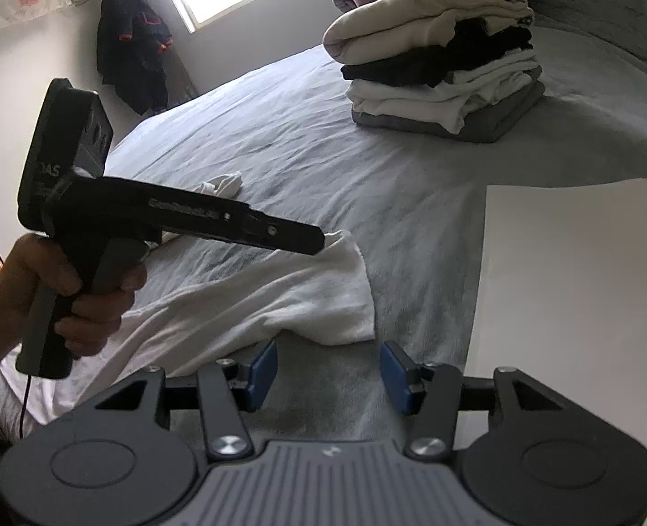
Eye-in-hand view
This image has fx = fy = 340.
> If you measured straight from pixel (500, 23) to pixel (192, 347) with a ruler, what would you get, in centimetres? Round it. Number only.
37
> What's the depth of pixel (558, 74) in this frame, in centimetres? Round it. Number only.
31
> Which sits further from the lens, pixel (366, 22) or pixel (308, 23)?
pixel (308, 23)
